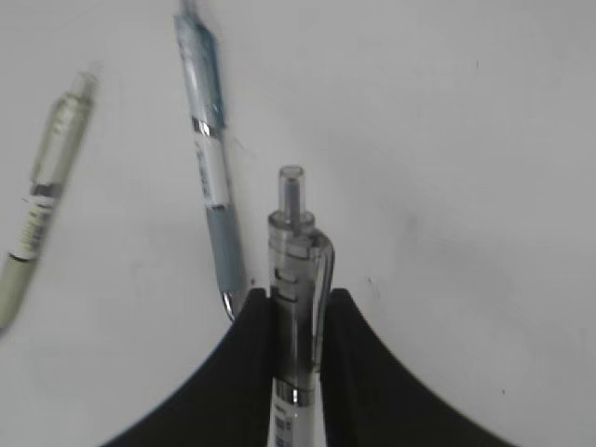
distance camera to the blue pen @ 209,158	21 centimetres
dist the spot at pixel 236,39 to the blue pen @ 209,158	6 centimetres
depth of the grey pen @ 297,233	10 centimetres
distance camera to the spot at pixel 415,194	21 centimetres
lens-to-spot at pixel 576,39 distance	20 centimetres
